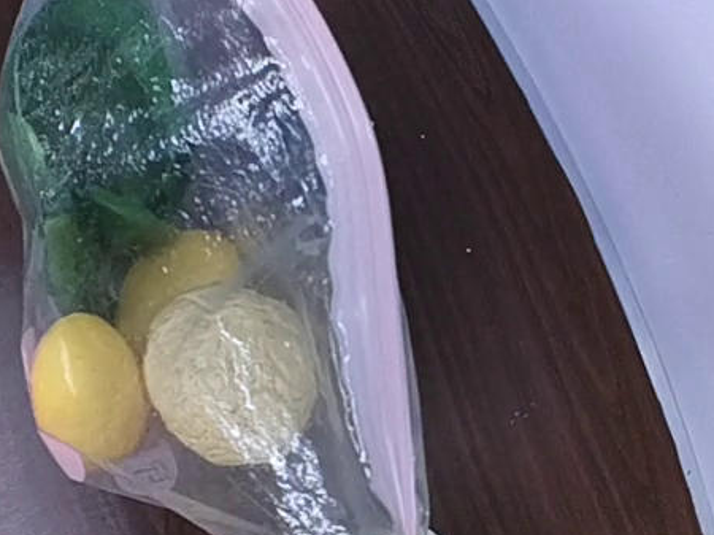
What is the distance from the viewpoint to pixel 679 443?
42.8 centimetres

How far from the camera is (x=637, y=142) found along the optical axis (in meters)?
0.431

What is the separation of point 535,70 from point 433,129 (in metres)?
0.155

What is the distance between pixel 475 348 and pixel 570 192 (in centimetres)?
19.1

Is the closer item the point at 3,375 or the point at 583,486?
the point at 3,375

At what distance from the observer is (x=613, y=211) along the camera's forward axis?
47.6 centimetres

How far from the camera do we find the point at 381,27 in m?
0.501

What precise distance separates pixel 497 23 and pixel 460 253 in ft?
0.957

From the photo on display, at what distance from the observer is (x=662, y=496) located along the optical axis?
405mm

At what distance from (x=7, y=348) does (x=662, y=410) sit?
55.5 centimetres

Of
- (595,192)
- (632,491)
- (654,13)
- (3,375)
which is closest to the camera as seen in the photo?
(3,375)

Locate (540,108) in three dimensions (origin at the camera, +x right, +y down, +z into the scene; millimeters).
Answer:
(185, -165, 515)

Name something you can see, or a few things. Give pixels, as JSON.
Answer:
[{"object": "zipper", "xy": [348, 180]}]

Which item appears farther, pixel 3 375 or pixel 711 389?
pixel 711 389

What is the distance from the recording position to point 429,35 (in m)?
0.512

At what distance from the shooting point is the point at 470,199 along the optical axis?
0.457m

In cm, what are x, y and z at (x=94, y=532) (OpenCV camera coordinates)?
(-18.4, 17.7, 30.9)

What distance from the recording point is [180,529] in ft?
1.062
